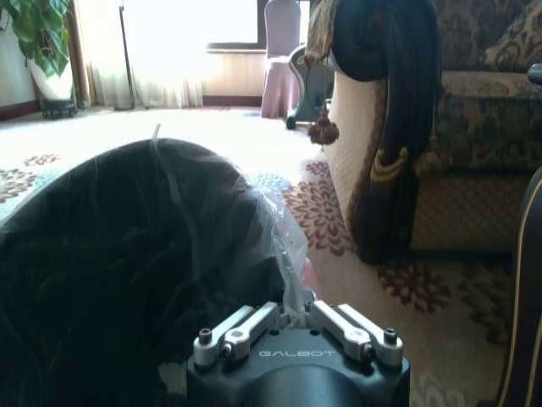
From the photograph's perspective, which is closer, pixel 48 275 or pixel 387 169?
pixel 48 275

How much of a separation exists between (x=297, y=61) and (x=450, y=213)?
1827 millimetres

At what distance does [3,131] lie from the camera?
90.64 inches

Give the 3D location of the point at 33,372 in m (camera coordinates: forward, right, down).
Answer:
(0.191, -0.168, 0.085)

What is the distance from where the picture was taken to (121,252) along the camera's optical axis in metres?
0.22

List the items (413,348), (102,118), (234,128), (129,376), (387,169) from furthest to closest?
1. (102,118)
2. (234,128)
3. (387,169)
4. (413,348)
5. (129,376)

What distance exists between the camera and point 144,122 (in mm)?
2624

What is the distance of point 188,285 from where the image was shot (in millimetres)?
231

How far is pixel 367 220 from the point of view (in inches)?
35.91

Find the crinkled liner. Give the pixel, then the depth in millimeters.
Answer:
[279,246], 199 millimeters

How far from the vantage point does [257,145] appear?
205.0cm

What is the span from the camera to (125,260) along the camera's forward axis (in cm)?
22.5

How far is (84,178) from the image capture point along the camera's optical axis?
20.6cm

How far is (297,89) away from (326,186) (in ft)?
4.92

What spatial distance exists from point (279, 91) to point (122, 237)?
271.3 centimetres

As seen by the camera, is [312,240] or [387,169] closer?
[387,169]

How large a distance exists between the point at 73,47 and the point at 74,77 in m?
0.24

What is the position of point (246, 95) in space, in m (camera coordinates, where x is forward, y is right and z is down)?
(3.343, -0.350, -1.032)
